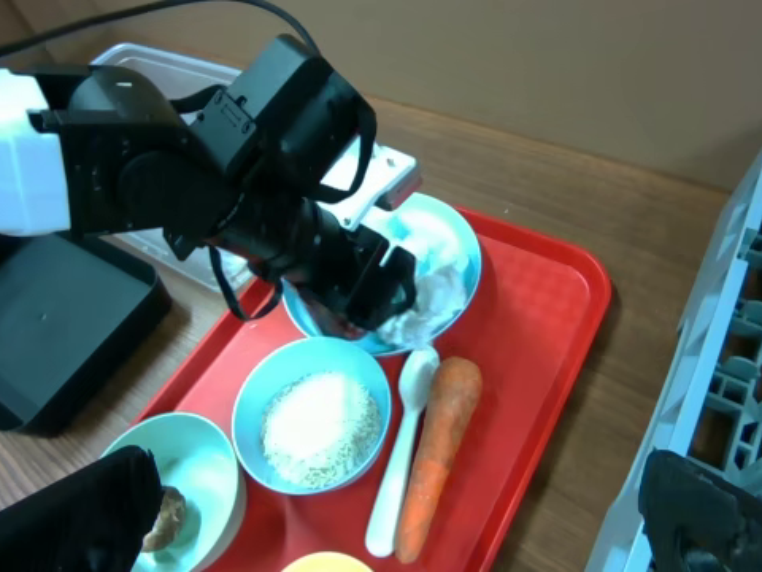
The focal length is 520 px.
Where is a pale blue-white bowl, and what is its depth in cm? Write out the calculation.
Position in the image: (311, 356)
Endpoints: (232, 416), (389, 416)
Apparent size = 389 - 232 = 157 px
Physical size ≈ 11.7 cm
Depth = focal length * physical size / apparent size = 520 * 11.7 / 157 = 38.8 cm
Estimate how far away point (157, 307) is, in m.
0.49
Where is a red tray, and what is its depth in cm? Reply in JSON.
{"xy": [523, 332], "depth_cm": 43.3}
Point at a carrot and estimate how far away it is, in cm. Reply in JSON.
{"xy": [456, 390], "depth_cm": 37.4}
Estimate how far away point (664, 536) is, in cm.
8.7
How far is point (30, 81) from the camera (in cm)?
22.7
